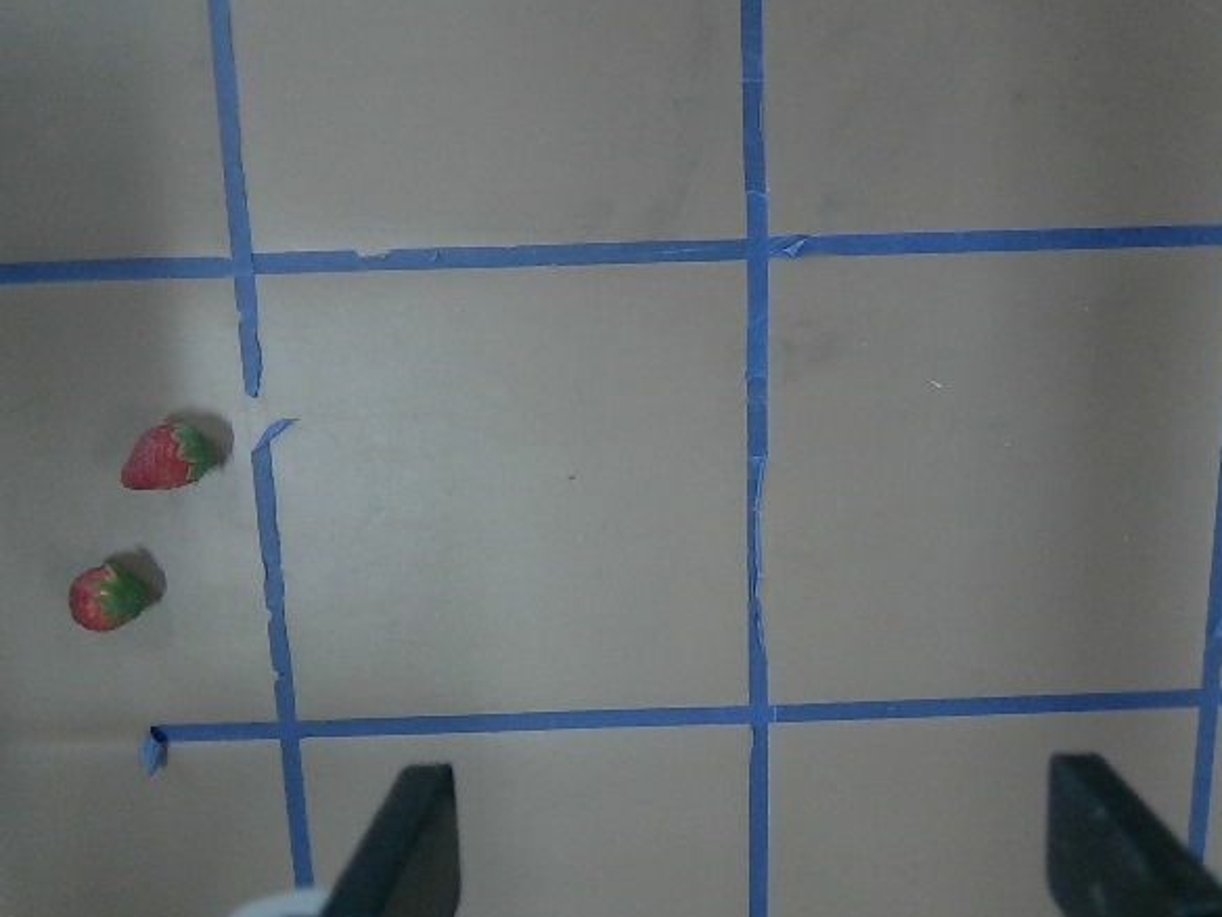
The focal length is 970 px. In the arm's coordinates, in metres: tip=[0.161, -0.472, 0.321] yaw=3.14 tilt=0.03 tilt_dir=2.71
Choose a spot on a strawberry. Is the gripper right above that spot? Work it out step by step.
Strawberry: at (170, 459)
Where the gripper would land: (688, 473)
Offset right in the image: about -0.240 m
Offset up in the image: about 0.018 m
Image right, in the arm's axes = (cos(yaw), sin(yaw)) = (cos(3.14), sin(3.14)) = (-1.000, 0.002)
Image up, in the arm's axes = (-sin(yaw), cos(yaw)) = (-0.002, -1.000)
Move = offset right * image right + offset up * image up = -0.240 * (-1.000, 0.002) + 0.018 * (-0.002, -1.000) = (0.240, -0.018) m
New position = tip + move = (0.161, -0.472) + (0.240, -0.018) = (0.401, -0.490) m
Distance to move = sqrt(0.240^2 + (-0.018)^2) = 0.241 m
Lined up (within 0.02 m)? 0.241 >= 0.02, so no
